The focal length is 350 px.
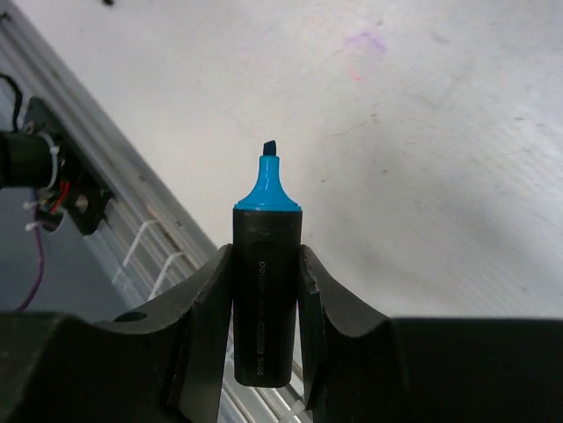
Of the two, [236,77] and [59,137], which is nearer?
[236,77]

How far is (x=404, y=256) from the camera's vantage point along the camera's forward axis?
20.8cm

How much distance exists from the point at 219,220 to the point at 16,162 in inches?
9.58

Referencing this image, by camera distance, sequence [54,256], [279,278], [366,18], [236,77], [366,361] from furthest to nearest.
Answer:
[54,256] → [236,77] → [366,18] → [279,278] → [366,361]

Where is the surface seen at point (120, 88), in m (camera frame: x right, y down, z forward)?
(-0.163, -0.130, 0.346)

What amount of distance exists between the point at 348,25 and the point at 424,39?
0.161 feet

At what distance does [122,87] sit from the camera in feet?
1.13

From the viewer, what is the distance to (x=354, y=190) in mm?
222

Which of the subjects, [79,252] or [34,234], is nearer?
[79,252]

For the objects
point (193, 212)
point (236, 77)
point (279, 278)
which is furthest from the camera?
point (193, 212)

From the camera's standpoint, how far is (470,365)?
3.2 centimetres

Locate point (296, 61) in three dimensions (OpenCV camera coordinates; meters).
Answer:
(0.010, -0.108, 0.238)

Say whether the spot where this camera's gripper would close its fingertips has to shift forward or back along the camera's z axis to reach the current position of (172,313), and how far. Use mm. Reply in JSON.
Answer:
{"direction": "back", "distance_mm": 71}

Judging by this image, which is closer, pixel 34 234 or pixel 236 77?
pixel 236 77

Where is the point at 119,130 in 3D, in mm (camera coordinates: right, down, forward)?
(-168, -88, 353)

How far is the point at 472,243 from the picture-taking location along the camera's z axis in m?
0.19

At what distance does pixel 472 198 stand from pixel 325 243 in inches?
3.69

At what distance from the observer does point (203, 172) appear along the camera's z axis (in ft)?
0.96

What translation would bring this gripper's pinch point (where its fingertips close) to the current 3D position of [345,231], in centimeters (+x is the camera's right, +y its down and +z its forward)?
(4.8, -0.7, 7.8)

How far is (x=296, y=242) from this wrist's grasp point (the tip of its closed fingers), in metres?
0.02

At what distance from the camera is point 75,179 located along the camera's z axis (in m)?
0.39

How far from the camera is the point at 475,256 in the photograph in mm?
187

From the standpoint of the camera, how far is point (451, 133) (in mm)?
189

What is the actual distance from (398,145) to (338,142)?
39mm

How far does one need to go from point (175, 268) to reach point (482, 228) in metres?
0.26

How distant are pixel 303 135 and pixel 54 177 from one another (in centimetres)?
31.2

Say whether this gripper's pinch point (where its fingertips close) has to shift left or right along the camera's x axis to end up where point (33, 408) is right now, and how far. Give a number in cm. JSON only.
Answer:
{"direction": "left", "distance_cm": 1.9}
